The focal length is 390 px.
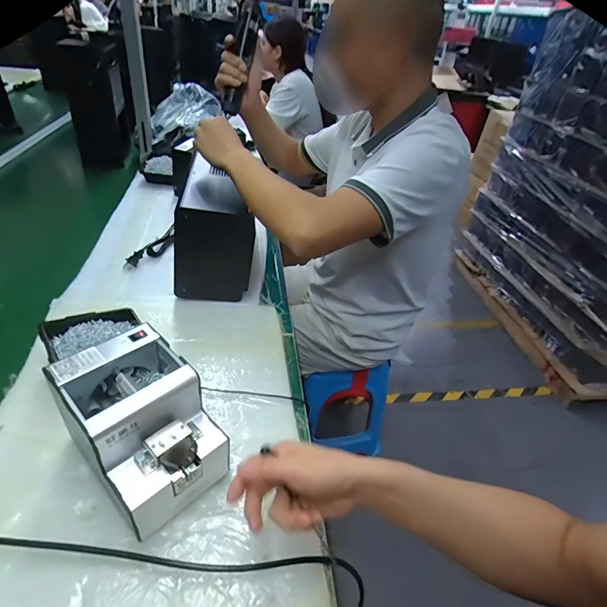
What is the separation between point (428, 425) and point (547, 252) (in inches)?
36.71

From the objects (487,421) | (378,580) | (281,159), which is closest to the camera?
(378,580)

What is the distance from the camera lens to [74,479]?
482 millimetres

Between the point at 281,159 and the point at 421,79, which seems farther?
the point at 281,159

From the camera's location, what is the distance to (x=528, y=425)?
1.683 meters

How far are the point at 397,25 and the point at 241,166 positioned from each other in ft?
1.328

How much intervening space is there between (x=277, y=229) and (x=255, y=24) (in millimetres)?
472

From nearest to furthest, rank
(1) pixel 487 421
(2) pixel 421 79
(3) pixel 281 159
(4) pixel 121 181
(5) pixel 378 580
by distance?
(5) pixel 378 580 → (2) pixel 421 79 → (3) pixel 281 159 → (4) pixel 121 181 → (1) pixel 487 421

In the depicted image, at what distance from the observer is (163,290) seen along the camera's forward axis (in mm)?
791

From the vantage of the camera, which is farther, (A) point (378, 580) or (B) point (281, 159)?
(B) point (281, 159)

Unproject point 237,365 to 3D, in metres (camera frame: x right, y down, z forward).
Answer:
(-0.114, 0.107, 0.662)

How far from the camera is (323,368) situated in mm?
1063

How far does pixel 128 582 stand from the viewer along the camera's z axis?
403 mm

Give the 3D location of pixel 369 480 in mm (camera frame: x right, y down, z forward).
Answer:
(65, 173, 379)

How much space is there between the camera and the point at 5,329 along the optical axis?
0.724 m

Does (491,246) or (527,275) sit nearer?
(527,275)

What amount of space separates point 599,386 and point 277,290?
1570 mm

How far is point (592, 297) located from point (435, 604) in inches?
54.73

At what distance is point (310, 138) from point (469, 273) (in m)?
1.682

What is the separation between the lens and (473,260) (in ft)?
7.594

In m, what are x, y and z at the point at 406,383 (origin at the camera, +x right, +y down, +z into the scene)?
(0.488, 0.380, 1.837)

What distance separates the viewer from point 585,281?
5.115 ft

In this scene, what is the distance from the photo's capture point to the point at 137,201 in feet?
3.813
